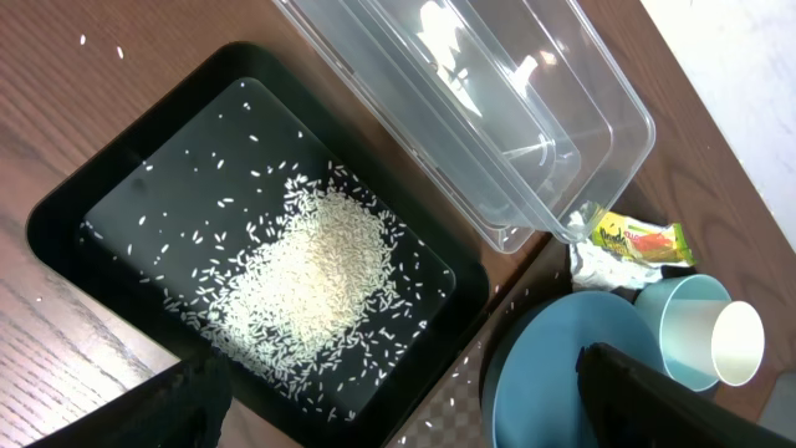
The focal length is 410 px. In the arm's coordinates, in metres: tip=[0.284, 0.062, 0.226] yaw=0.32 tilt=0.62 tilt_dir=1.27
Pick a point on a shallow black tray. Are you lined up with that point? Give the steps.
Shallow black tray: pixel (78, 259)
Spot straight below the gripper: (283, 277)
Error right in the picture ≈ -0.129 m
Error up in the picture ≈ 0.013 m
Picture right, in the arm's axes = (cos(yaw), sin(yaw)) = (cos(0.32), sin(0.32)) = (0.949, 0.315)
Picture up, in the arm's axes = (-sin(yaw), cos(yaw)) = (-0.315, 0.949)
Move = error right × picture right + error up × picture up = -0.129 × (0.949, 0.315) + 0.013 × (-0.315, 0.949) = (-0.127, -0.028) m
New position = tip + move = (0.284, 0.062) + (-0.127, -0.028) = (0.157, 0.034) m
Distance to move = √((-0.127)² + (-0.028)²) = 0.130 m
Lined up (within 0.02 m)? 0.130 ≥ 0.02, so no
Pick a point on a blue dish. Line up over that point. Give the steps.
Blue dish: pixel (535, 416)
Spot straight below the gripper: (283, 277)
Error right in the picture ≈ 0.239 m
Error up in the picture ≈ -0.141 m
Picture right, in the arm's axes = (cos(yaw), sin(yaw)) = (cos(0.32), sin(0.32)) = (0.949, 0.315)
Picture up, in the arm's axes = (-sin(yaw), cos(yaw)) = (-0.315, 0.949)
Move = error right × picture right + error up × picture up = 0.239 × (0.949, 0.315) + (-0.141) × (-0.315, 0.949) = (0.271, -0.059) m
New position = tip + move = (0.284, 0.062) + (0.271, -0.059) = (0.555, 0.003) m
Distance to move = √(0.271² + (-0.059)²) = 0.277 m
Lined up before moving (within 0.02 m)? 0.277 ≥ 0.02, so no
